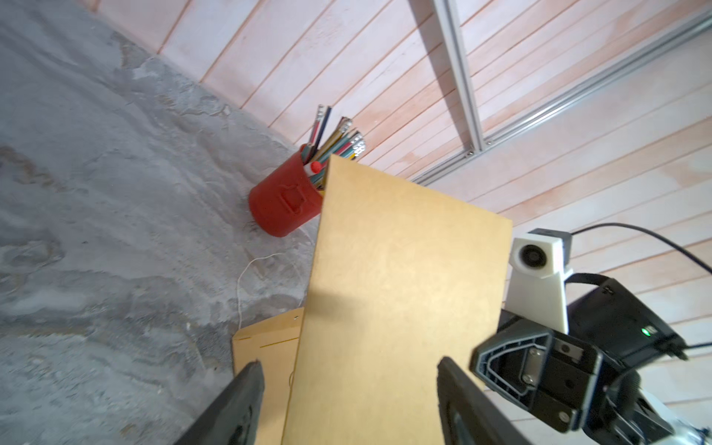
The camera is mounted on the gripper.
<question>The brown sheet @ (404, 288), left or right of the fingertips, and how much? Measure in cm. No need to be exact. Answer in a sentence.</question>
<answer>The arm's lateral step to align the jaws with the brown sheet @ (404, 288) is 3 centimetres right.</answer>
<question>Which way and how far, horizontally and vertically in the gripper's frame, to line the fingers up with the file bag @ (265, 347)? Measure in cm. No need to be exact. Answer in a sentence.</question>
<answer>In the tool frame, pointing the fingers straight at the file bag @ (265, 347) calls for a shift of 10 centimetres left and 17 centimetres down.</answer>
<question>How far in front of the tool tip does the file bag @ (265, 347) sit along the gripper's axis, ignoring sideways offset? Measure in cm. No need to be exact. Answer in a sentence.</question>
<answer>The approach-axis offset between the TCP and the file bag @ (265, 347) is 15 centimetres.</answer>
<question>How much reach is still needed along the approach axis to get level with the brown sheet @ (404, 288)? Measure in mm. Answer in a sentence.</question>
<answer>The forward offset of the brown sheet @ (404, 288) from the gripper's fingertips along the tool axis is 58 millimetres.</answer>
